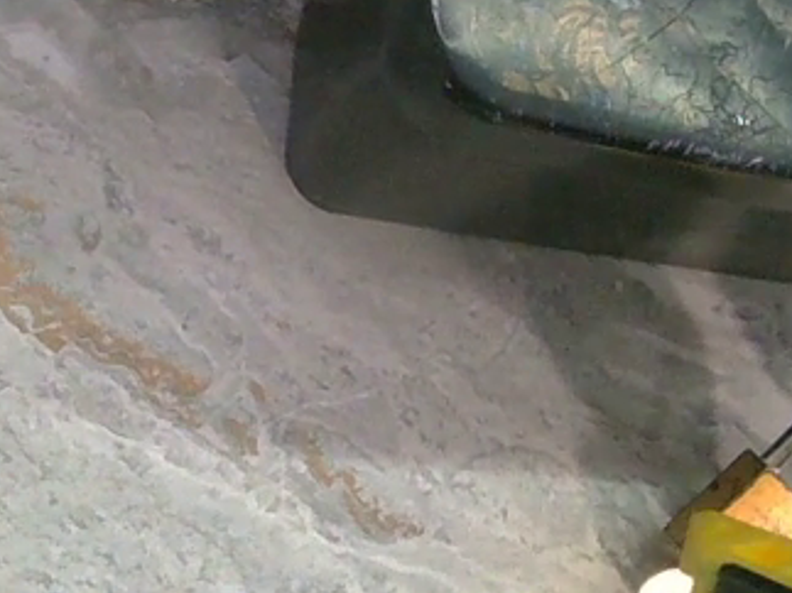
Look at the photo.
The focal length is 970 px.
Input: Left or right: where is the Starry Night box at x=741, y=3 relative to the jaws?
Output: Right.
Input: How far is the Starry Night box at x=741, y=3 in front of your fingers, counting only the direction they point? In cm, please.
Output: 7 cm.
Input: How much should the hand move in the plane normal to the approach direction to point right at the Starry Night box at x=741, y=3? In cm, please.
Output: Right 6 cm / up 4 cm.
